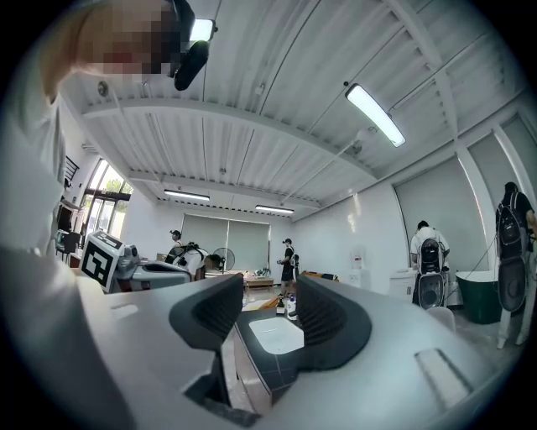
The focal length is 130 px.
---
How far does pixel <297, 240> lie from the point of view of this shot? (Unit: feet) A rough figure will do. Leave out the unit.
16
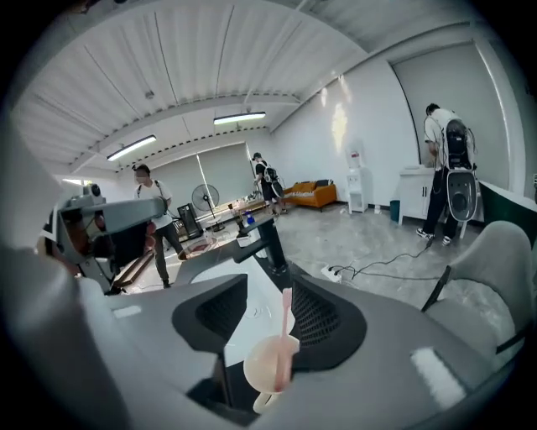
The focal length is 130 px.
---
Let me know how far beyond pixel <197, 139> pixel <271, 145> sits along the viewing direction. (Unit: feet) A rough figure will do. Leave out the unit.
3
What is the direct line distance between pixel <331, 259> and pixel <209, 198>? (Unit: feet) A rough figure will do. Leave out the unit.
11
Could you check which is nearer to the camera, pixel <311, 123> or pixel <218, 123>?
pixel <218, 123>
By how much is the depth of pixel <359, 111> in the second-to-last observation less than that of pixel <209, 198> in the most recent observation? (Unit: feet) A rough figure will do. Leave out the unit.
8
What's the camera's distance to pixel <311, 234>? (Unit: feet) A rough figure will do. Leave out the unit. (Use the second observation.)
7
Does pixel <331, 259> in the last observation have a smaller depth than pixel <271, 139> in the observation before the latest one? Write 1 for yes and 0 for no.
1
